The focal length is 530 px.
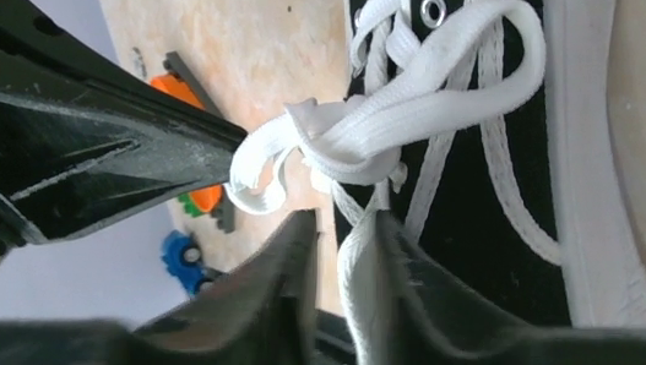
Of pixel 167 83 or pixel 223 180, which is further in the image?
pixel 167 83

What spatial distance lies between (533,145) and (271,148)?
0.069m

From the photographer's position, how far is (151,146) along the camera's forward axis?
176 mm

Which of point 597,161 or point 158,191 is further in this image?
point 158,191

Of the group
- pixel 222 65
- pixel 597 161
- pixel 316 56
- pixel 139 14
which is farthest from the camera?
pixel 139 14

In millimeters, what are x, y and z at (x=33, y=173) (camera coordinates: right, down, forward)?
(-99, -3, 188)

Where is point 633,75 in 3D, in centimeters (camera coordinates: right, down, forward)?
(8.9, -3.0, 14.3)

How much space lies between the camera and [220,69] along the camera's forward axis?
42.0 centimetres

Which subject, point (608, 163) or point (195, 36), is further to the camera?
point (195, 36)

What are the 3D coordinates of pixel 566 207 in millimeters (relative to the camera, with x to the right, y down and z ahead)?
(64, 7, 134)

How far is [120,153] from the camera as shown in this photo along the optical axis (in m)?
0.181

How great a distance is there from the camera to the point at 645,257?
15.9 centimetres

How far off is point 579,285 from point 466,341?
0.294 feet

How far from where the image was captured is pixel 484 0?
4.47 inches

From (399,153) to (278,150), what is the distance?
34mm

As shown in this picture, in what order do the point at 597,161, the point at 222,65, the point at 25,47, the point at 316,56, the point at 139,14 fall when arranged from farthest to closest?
the point at 139,14 > the point at 222,65 > the point at 316,56 > the point at 25,47 > the point at 597,161

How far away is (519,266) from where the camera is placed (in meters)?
0.130

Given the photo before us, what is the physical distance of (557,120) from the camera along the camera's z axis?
0.128 metres

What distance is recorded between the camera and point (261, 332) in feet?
0.273

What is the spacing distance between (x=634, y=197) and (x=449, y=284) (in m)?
0.098

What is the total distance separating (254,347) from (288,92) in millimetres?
265

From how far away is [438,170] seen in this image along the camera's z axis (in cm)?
12.9
